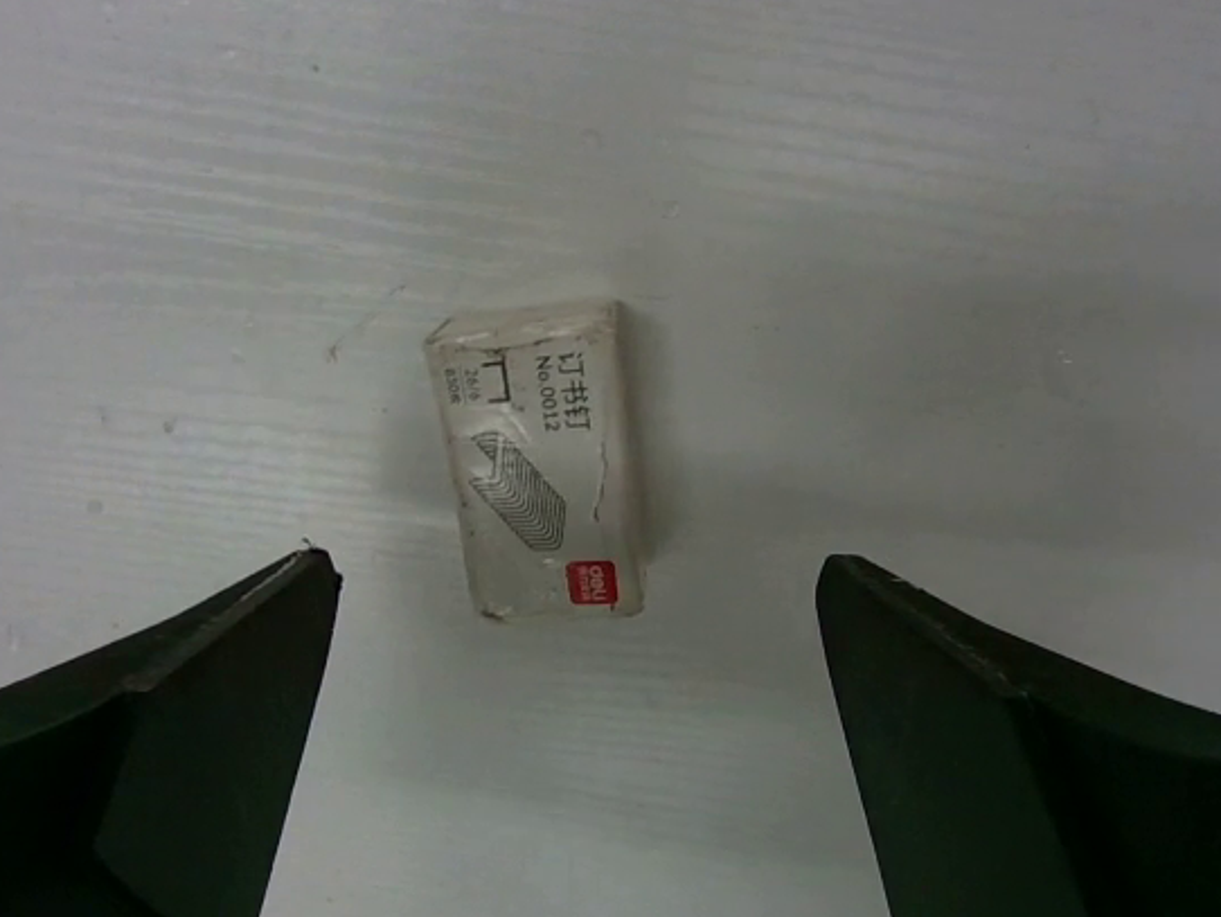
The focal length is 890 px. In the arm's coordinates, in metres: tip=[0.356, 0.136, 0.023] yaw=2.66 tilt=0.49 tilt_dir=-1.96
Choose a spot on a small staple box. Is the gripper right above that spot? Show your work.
Small staple box: pixel (537, 460)
Going straight down, the gripper lands at: (572, 563)
Offset right in the picture ≈ -0.005 m
Offset up in the picture ≈ 0.019 m
Picture right, in the arm's axes = (cos(yaw), sin(yaw)) = (cos(2.66), sin(2.66)) = (-0.886, 0.463)
Picture up, in the arm's axes = (-sin(yaw), cos(yaw)) = (-0.463, -0.886)
Move = offset right * picture right + offset up * picture up = -0.005 * (-0.886, 0.463) + 0.019 * (-0.463, -0.886) = (-0.004, -0.019) m
Goal = tip + move = (0.356, 0.136) + (-0.004, -0.019) = (0.352, 0.117) m
Length of the move = sqrt((-0.004)^2 + (-0.019)^2) = 0.019 m
Lined up (within 0.02 m)? 0.019 < 0.02, so yes
